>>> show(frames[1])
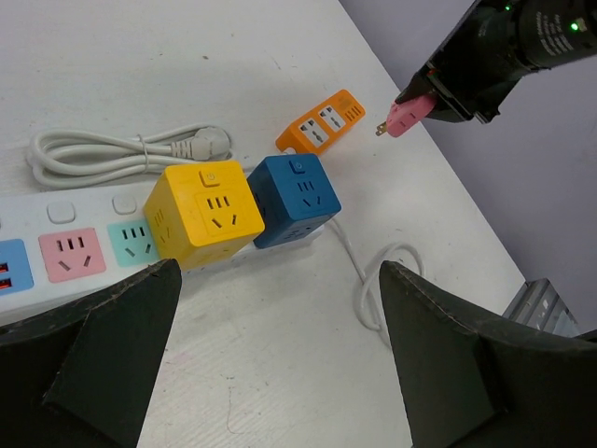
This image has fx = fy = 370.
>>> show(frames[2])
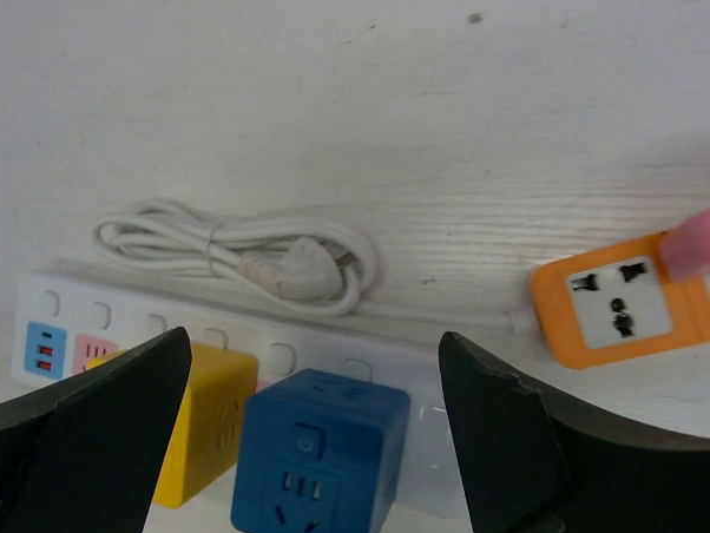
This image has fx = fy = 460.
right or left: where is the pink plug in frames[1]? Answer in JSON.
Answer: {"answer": "right"}
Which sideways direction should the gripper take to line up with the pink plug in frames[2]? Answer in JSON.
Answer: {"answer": "right"}
